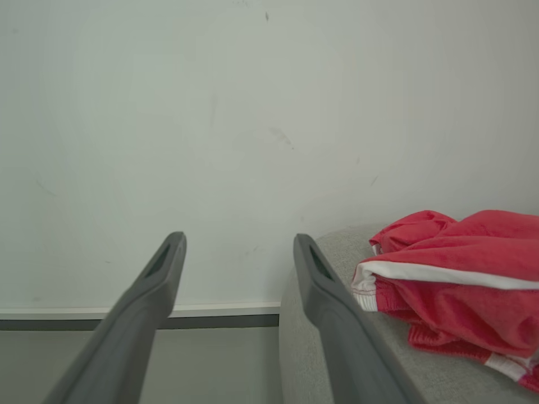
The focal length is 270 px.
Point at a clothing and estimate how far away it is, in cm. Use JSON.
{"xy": [489, 278], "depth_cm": 14.6}
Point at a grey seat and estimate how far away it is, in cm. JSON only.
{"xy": [452, 380], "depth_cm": 17.3}
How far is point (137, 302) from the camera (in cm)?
7.6
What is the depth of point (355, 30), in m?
0.361
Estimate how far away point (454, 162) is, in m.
0.446
